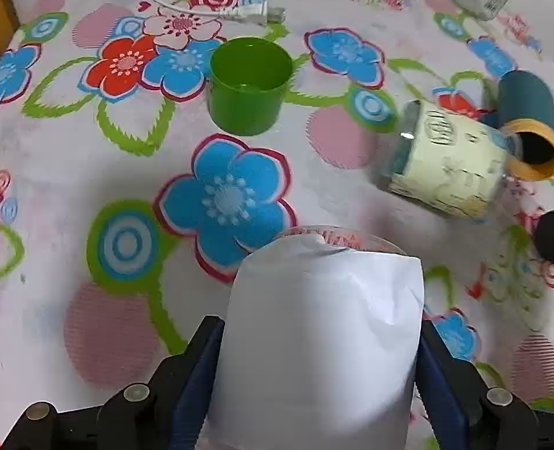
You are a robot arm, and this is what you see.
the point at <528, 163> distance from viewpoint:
10.7 in.
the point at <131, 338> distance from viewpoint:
6.9 in.
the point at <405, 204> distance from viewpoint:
9.3 in.
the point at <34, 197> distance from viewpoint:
7.6 in.
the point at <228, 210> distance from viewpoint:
8.4 in.
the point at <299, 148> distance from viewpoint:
9.4 in.
